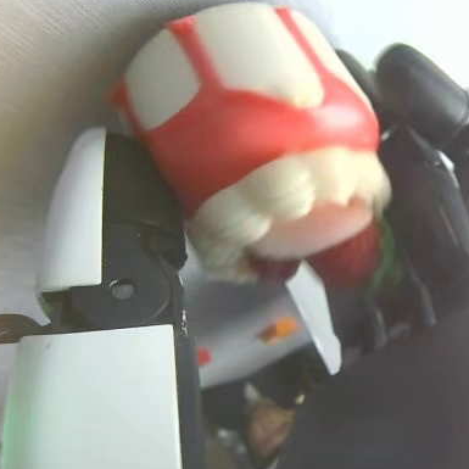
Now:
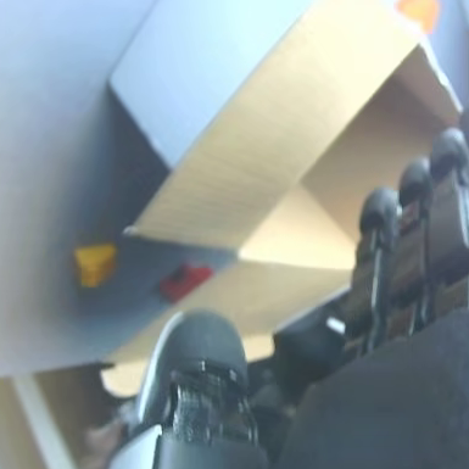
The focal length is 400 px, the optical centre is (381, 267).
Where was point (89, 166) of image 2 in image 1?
[196, 295]
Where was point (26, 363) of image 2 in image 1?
out of view
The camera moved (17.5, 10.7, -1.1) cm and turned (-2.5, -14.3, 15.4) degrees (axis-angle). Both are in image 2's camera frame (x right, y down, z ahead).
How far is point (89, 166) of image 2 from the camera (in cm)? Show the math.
In image 1: (196, 295)
Lens distortion: small
With the camera's turn undone = (196, 295) rotated by (2.5, 14.3, -15.4) degrees = (317, 308)
Shift in x = 317 - 89 = 228 px
Pixels from centre = 317 - 381 = -64 px
Depth = (focal length * move right - pixels from centre * move ahead) / shift = (400 * 17.5 - (-64) * (-1.1)) / 228 = (7000 - 70.4) / 228 = 6929.6 / 228 = 30.4 cm
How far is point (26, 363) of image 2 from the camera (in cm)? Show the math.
In image 1: out of view, so can't triangulate
Depth ≈ 42.5 cm
